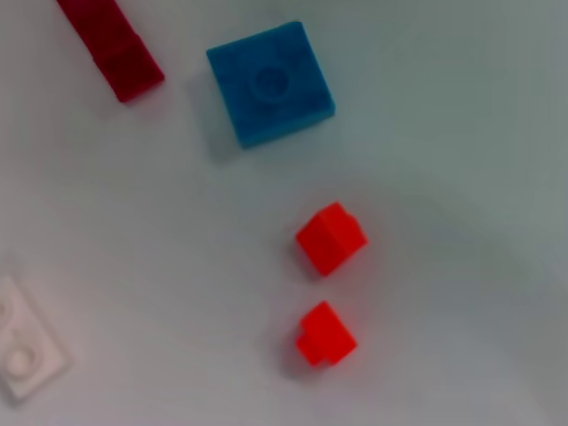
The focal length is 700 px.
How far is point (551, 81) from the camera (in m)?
0.24
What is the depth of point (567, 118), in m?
0.23
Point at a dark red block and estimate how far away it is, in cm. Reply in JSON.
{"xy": [103, 25], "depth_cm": 22.6}
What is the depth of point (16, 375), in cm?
19.5
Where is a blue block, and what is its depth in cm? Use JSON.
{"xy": [270, 82], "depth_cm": 22.2}
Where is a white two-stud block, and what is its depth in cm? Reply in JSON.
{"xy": [17, 353], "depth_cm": 19.7}
